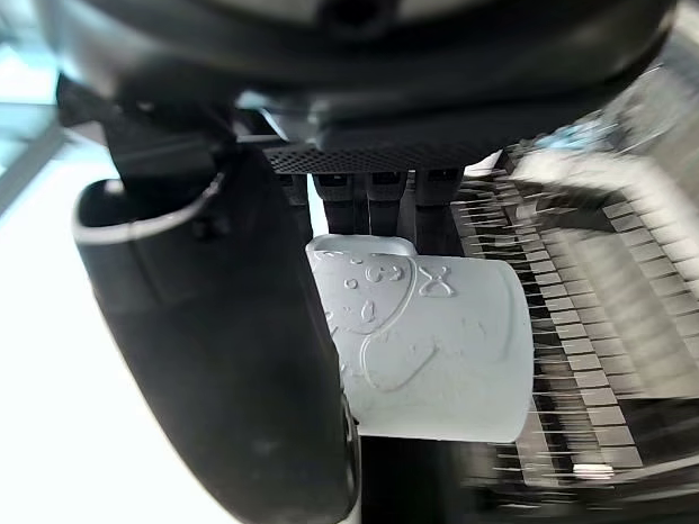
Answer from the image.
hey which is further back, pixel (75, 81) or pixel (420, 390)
Pixel (420, 390).
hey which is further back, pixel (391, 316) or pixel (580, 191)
Pixel (580, 191).
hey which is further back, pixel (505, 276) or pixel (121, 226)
Pixel (505, 276).
